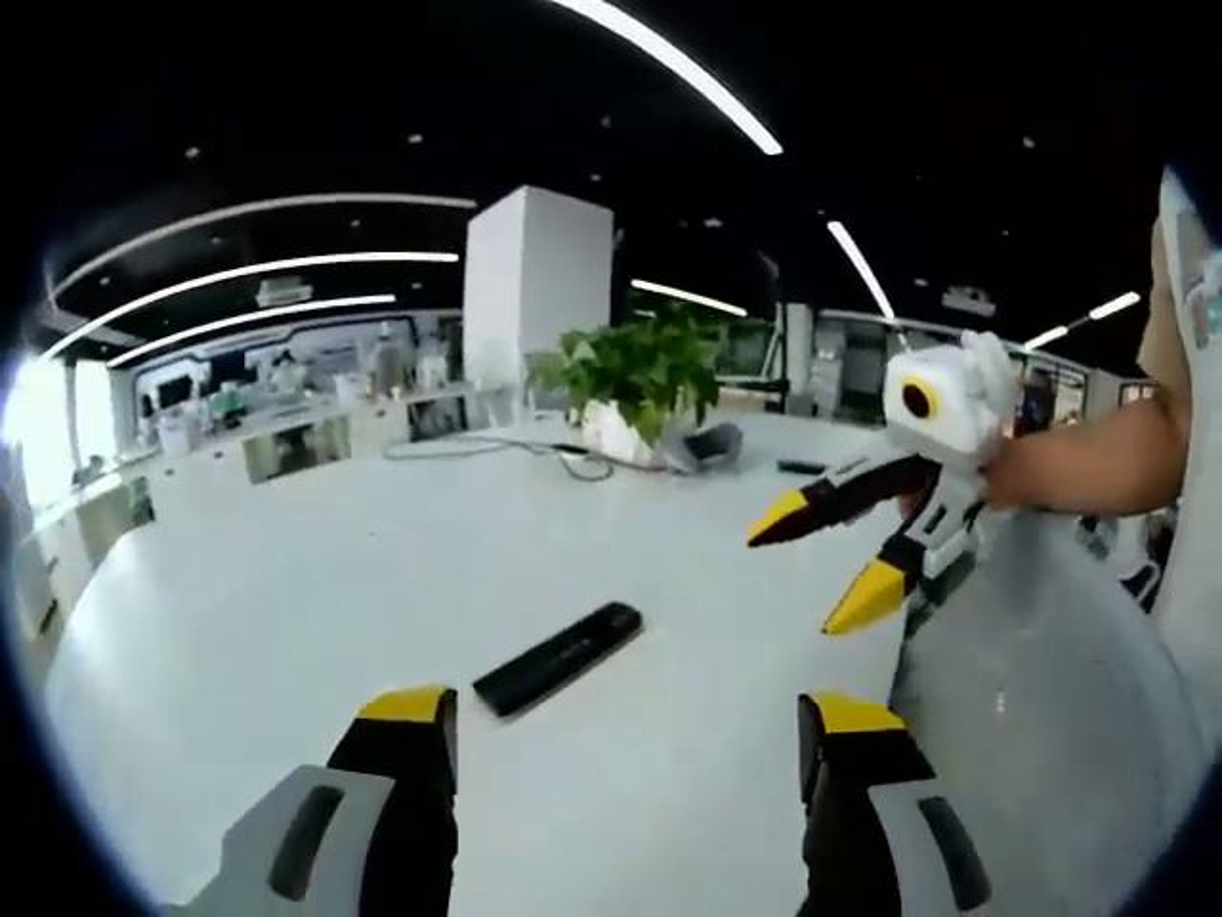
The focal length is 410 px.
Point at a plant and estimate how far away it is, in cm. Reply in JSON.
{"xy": [646, 367], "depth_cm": 69.5}
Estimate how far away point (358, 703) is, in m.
0.211
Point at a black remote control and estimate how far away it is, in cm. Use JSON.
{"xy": [516, 686], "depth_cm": 24.2}
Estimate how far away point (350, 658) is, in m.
0.253
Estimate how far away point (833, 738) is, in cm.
7.0
